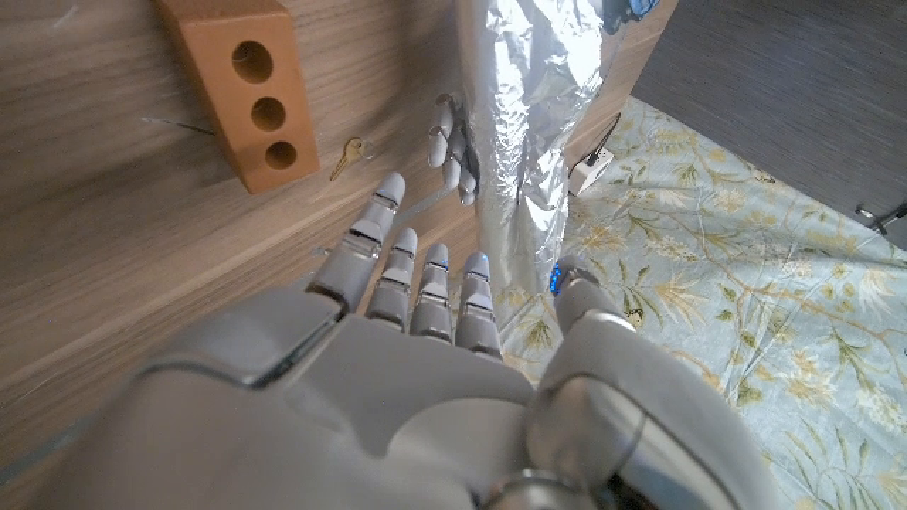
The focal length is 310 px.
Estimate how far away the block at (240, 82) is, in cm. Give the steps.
Actual size ≈ 5.4 cm
Opposite edges: (207, 99), (298, 55)
Size in pixels = √((298 − 207)² + (99 − 55)²) = 101 px
Distance = focal length × actual size ÷ size in pixels = 310 × 5.4 ÷ 101 = 16.6 cm
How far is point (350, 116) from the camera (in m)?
0.281
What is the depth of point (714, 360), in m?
0.556
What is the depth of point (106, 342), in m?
0.252
